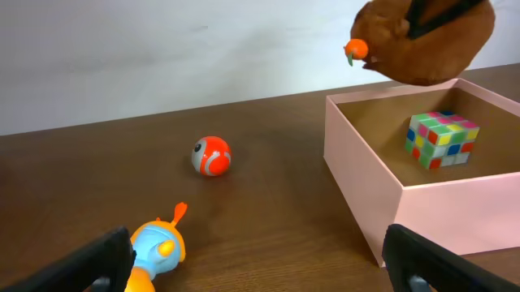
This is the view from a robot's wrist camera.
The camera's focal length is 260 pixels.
Q: left or right to line up w/ the orange-and-blue toy near (158, 242)? Format: JSON
A: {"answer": "left"}
Q: Do you know how far the fingertips are from the multicoloured puzzle cube? [cm] Format: JSON
A: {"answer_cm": 33.1}
Q: How far is the orange-and-blue toy near (158, 242) in front of your fingers, counting only the direction they point? [cm] Format: JSON
A: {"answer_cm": 11.2}
